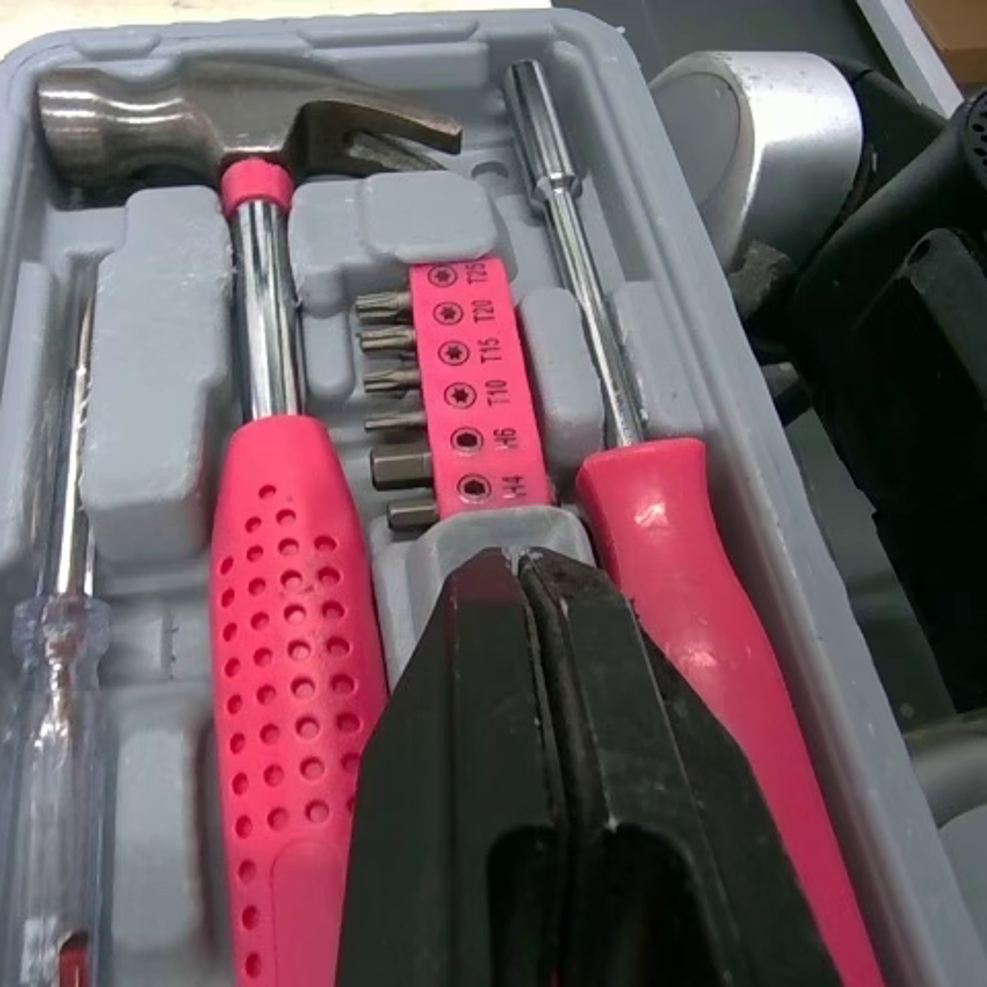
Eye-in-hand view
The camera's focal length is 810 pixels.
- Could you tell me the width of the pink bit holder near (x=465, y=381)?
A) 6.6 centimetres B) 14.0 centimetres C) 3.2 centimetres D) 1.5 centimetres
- D)
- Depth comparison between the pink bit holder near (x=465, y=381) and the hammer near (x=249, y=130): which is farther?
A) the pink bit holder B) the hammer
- B)
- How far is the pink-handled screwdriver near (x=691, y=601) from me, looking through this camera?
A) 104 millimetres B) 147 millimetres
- A)
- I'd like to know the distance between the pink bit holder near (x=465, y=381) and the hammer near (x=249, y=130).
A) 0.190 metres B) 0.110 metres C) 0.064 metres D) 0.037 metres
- C)
